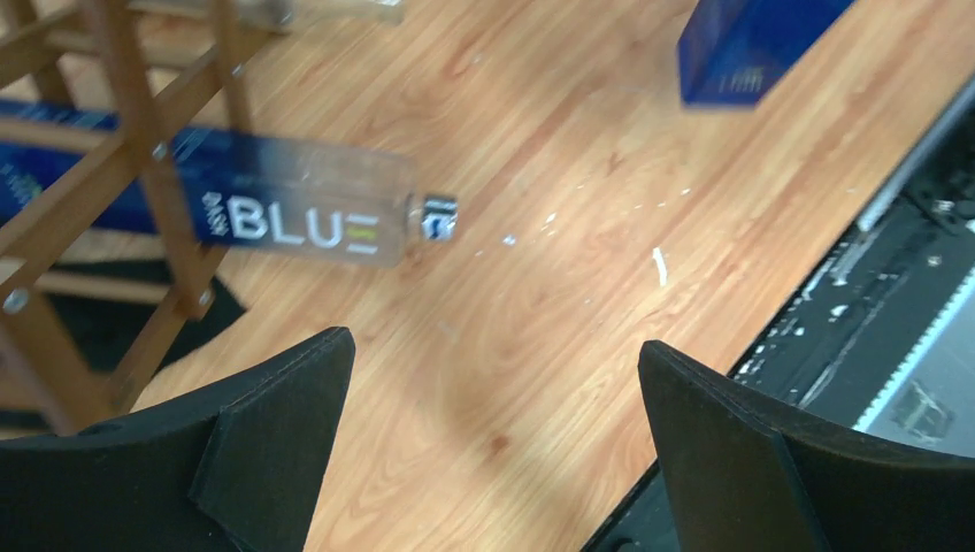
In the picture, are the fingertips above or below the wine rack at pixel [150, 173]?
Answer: below
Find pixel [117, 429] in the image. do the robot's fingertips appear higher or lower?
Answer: higher
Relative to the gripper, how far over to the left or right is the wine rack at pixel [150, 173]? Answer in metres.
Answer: 0.175 to the left
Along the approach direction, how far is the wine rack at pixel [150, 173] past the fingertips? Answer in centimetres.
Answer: 11.5
